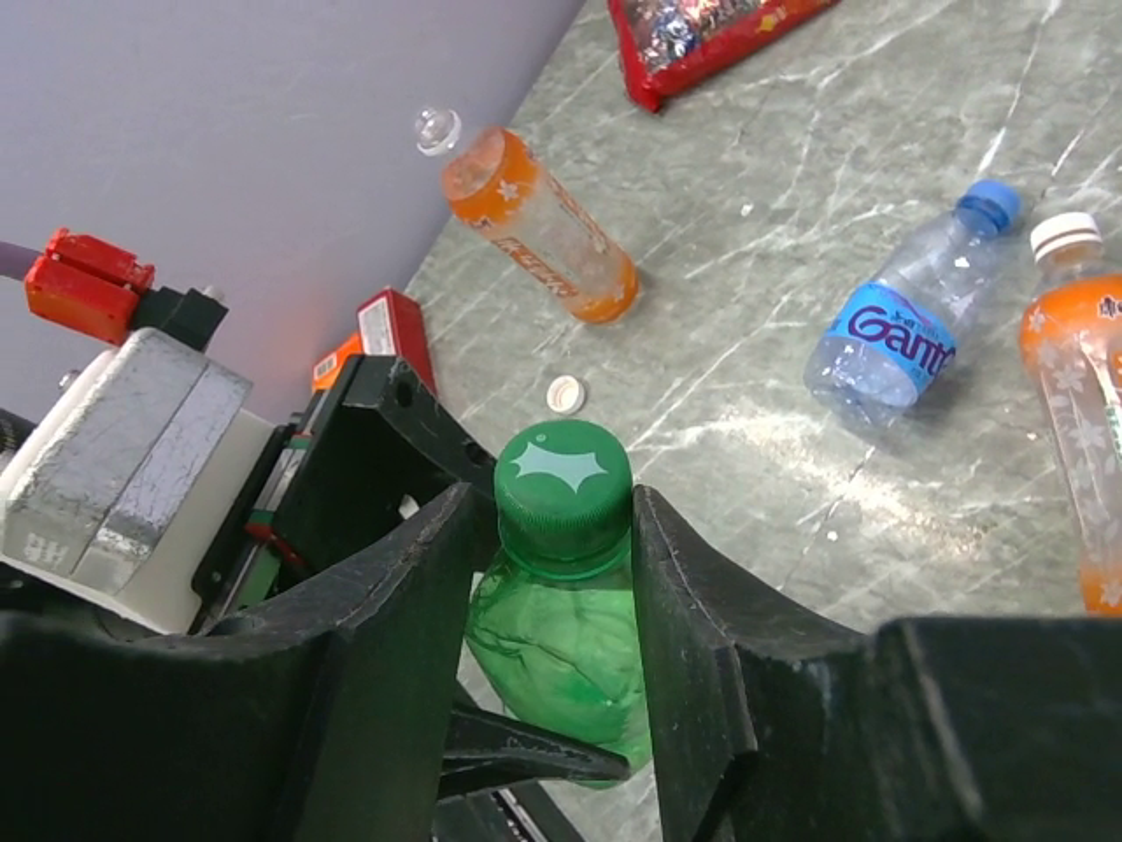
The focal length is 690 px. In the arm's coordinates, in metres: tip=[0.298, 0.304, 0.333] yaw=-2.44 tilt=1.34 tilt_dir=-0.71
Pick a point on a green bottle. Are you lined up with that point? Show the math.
Green bottle: pixel (551, 621)
Where the gripper would land, going straight down: (549, 502)
Offset right in the image ≈ -0.021 m
Offset up in the image ≈ -0.020 m
Image right, in the arm's axes = (cos(yaw), sin(yaw)) = (cos(-2.44), sin(-2.44)) = (-0.764, -0.645)
Image up, in the arm's axes = (-sin(yaw), cos(yaw)) = (0.645, -0.764)
Move = offset right × image right + offset up × image up = -0.021 × (-0.764, -0.645) + (-0.020) × (0.645, -0.764) = (0.003, 0.029) m
Target = tip + move = (0.298, 0.304) + (0.003, 0.029) = (0.301, 0.333) m
Distance to move = √(0.003² + 0.029²) = 0.029 m
Lined up (within 0.02 m)? 0.029 ≥ 0.02, so no
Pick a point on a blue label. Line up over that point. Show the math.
Blue label: pixel (879, 316)
Where the gripper would land, going straight down: (549, 502)
Offset right in the image ≈ 0.041 m
Offset up in the image ≈ 0.160 m
Image right, in the arm's axes = (cos(yaw), sin(yaw)) = (cos(-2.44), sin(-2.44)) = (-0.764, -0.645)
Image up, in the arm's axes = (-sin(yaw), cos(yaw)) = (0.645, -0.764)
Move = offset right × image right + offset up × image up = 0.041 × (-0.764, -0.645) + 0.160 × (0.645, -0.764) = (0.072, -0.149) m
Target = tip + move = (0.298, 0.304) + (0.072, -0.149) = (0.370, 0.155) m
Distance to move = √(0.072² + (-0.149)²) = 0.165 m
Lined up before moving (within 0.02 m)? 0.165 ≥ 0.02, so no
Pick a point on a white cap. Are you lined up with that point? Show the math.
White cap: pixel (1070, 228)
Where the gripper would land, going straight down: (549, 502)
Offset right in the image ≈ 0.138 m
Offset up in the image ≈ 0.193 m
Image right, in the arm's axes = (cos(yaw), sin(yaw)) = (cos(-2.44), sin(-2.44)) = (-0.764, -0.645)
Image up, in the arm's axes = (-sin(yaw), cos(yaw)) = (0.645, -0.764)
Move = offset right × image right + offset up × image up = 0.138 × (-0.764, -0.645) + 0.193 × (0.645, -0.764) = (0.019, -0.236) m
Target = tip + move = (0.298, 0.304) + (0.019, -0.236) = (0.317, 0.068) m
Distance to move = √(0.019² + (-0.236)²) = 0.237 m
Lined up (within 0.02 m)? 0.237 ≥ 0.02, so no
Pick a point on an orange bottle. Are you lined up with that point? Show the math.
Orange bottle: pixel (1073, 323)
Where the gripper would land, going straight down: (549, 502)
Offset right in the image ≈ 0.125 m
Offset up in the image ≈ 0.133 m
Image right, in the arm's axes = (cos(yaw), sin(yaw)) = (cos(-2.44), sin(-2.44)) = (-0.764, -0.645)
Image up, in the arm's axes = (-sin(yaw), cos(yaw)) = (0.645, -0.764)
Move = offset right × image right + offset up × image up = 0.125 × (-0.764, -0.645) + 0.133 × (0.645, -0.764) = (-0.010, -0.182) m
Target = tip + move = (0.298, 0.304) + (-0.010, -0.182) = (0.288, 0.122) m
Distance to move = √((-0.010)² + (-0.182)²) = 0.182 m
Lined up (within 0.02 m)? 0.182 ≥ 0.02, so no
